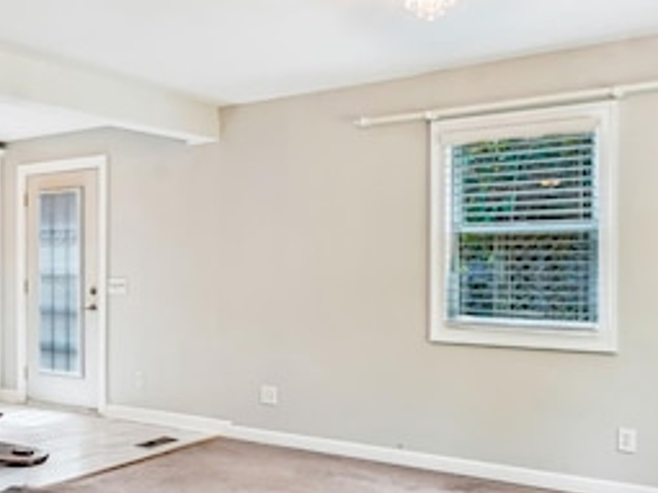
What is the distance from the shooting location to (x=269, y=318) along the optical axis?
5963mm

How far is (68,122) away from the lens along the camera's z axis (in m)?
6.31

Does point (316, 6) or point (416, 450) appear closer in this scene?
point (316, 6)

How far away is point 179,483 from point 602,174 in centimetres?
302

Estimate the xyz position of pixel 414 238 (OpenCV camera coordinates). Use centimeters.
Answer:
(51, -4, 548)

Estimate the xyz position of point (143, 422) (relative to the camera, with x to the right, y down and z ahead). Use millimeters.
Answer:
(-1562, 1479, 6433)

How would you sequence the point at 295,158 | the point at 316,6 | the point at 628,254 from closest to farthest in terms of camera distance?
the point at 316,6 < the point at 628,254 < the point at 295,158

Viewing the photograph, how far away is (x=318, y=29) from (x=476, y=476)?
2897mm

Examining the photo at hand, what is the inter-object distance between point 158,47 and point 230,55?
0.46m

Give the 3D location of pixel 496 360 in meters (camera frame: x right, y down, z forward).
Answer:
(0.98, 0.71, 5.22)

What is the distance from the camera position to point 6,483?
430cm

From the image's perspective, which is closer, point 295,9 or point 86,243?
point 295,9

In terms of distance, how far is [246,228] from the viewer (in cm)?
609

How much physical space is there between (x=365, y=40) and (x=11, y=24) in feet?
6.41

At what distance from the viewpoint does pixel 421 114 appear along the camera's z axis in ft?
17.8

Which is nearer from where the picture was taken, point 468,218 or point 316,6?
point 316,6

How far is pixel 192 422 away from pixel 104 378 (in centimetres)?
100

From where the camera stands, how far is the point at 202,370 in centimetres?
624

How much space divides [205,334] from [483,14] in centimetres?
317

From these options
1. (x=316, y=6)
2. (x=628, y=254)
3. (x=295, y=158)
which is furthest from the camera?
(x=295, y=158)

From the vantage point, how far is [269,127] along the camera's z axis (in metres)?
6.03

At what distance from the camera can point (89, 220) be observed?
6.85m

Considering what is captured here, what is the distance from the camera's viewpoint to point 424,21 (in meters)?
4.39
